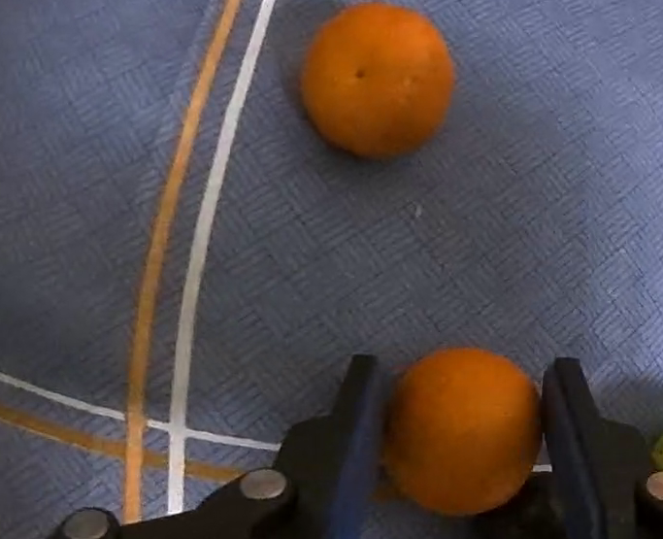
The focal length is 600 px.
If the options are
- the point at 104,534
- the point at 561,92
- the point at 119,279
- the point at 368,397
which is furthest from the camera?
the point at 561,92

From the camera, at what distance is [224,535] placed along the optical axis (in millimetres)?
74

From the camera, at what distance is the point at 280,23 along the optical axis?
0.151 meters

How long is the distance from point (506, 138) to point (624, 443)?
96mm

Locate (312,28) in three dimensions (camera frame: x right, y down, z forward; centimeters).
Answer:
(-0.7, -6.4, 15.2)

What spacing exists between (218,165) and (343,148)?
3.0 cm

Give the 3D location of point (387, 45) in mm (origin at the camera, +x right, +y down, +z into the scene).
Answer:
(11, -49, 124)

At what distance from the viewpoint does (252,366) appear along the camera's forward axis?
13.3 cm

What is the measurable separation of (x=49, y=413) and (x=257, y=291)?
57 millimetres

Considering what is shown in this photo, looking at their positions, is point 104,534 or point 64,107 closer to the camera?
point 104,534

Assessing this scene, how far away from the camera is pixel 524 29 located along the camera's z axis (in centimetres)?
16.5

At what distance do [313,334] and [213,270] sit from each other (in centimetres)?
2.7

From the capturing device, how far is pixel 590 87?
165 mm

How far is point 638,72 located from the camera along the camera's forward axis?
17.1 cm

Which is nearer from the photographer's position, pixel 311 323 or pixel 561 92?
pixel 311 323

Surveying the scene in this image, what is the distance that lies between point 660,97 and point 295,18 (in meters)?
0.121

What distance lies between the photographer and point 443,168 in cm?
15.1

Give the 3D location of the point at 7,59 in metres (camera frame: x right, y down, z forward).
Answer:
(-0.089, -0.051, 0.134)

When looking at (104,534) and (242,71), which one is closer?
(104,534)

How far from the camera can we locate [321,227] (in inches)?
5.60

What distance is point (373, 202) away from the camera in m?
0.146

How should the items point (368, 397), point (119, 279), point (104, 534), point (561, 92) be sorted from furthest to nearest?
point (561, 92) → point (119, 279) → point (368, 397) → point (104, 534)

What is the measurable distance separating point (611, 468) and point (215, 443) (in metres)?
0.083
